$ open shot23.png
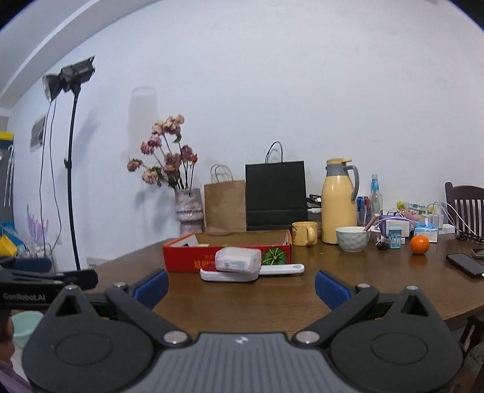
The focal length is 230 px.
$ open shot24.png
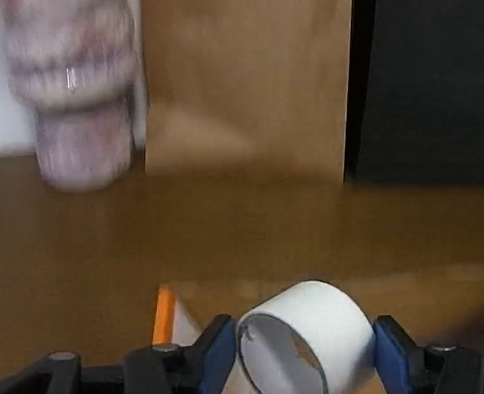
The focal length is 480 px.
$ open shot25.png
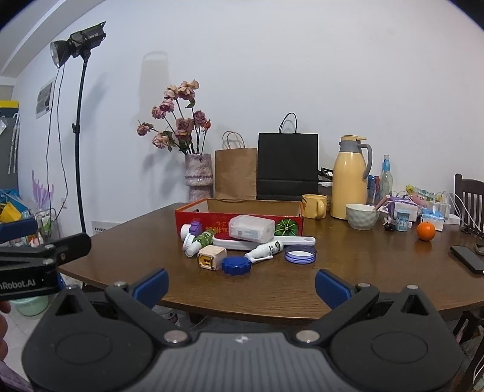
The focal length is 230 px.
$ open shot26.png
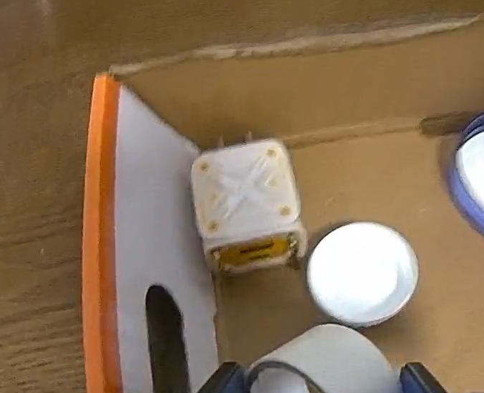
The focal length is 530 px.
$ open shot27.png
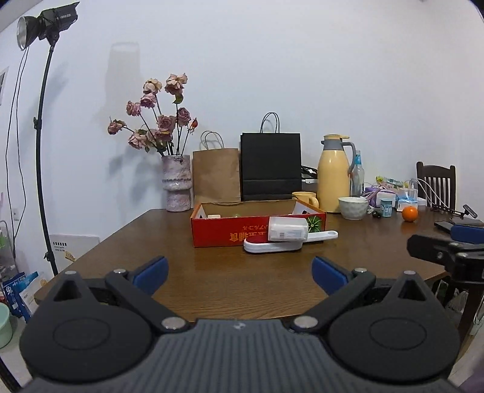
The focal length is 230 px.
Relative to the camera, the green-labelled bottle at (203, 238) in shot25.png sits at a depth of 20 inches.
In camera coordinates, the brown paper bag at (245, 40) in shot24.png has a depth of 17 inches.
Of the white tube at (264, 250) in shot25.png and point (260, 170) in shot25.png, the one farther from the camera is point (260, 170) in shot25.png.
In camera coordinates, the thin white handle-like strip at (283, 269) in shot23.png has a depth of 19 inches.
